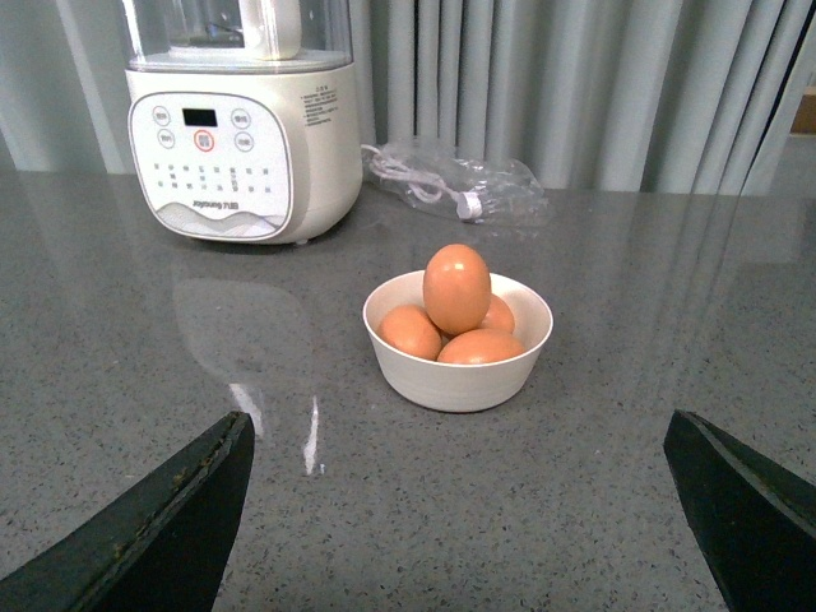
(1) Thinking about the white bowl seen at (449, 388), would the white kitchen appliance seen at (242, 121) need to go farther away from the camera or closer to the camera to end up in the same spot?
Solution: closer
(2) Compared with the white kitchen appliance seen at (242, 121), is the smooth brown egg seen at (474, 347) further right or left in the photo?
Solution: right
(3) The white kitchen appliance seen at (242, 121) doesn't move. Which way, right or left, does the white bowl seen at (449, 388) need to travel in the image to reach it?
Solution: left
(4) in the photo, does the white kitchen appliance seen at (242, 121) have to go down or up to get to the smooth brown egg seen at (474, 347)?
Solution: down
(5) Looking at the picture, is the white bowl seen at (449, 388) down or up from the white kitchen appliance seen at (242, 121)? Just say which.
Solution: down
